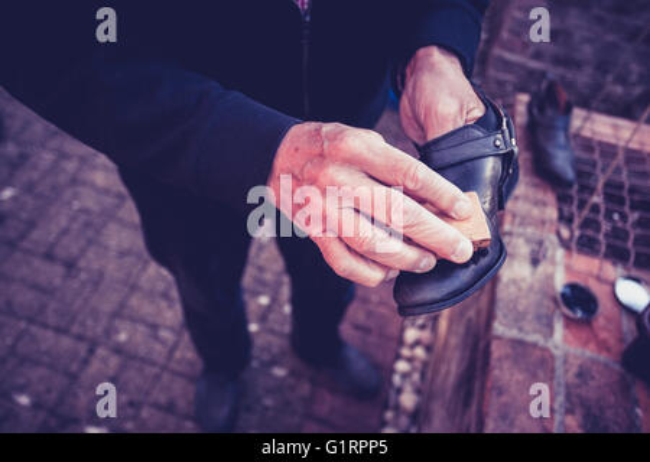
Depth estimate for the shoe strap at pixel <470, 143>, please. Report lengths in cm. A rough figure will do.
45cm
